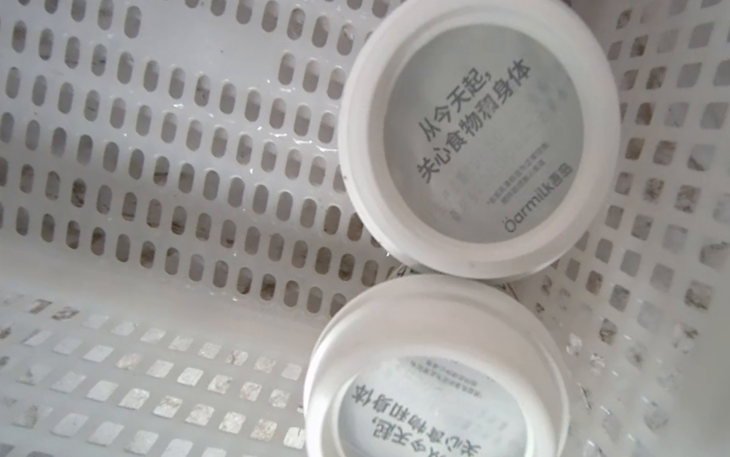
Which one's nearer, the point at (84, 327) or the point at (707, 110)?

point at (707, 110)

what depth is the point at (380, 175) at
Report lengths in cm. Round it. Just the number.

12

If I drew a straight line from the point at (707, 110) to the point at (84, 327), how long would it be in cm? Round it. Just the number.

21

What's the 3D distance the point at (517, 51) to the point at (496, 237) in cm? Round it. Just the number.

4

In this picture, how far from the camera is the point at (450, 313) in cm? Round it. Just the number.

12

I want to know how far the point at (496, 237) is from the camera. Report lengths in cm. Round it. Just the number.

12

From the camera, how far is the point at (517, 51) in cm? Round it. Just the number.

11

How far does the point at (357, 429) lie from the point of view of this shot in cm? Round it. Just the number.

13

